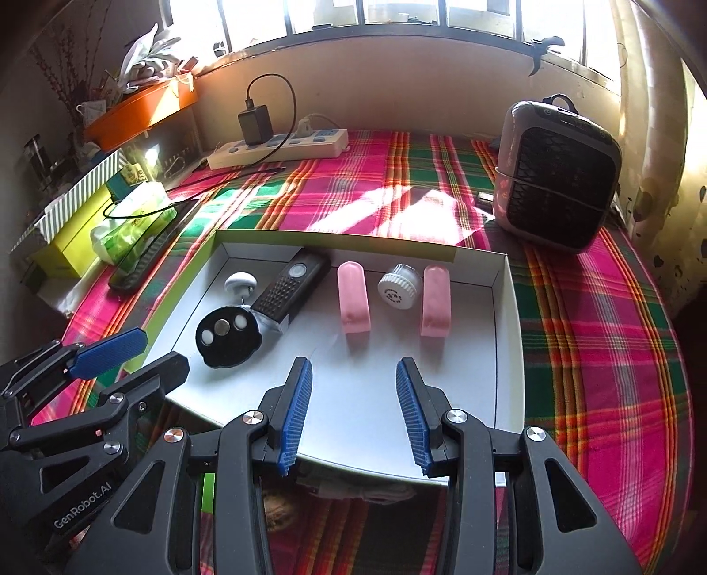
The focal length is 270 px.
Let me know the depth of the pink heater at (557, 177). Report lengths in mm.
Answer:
158 millimeters
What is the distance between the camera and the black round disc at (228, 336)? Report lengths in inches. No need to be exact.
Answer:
7 inches
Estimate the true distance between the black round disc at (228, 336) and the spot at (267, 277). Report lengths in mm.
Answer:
68 millimeters
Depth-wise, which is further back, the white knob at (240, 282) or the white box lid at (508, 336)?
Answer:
the white knob
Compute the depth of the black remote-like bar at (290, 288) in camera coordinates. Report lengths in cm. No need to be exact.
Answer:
18 centimeters
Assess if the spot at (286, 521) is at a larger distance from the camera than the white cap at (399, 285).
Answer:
no
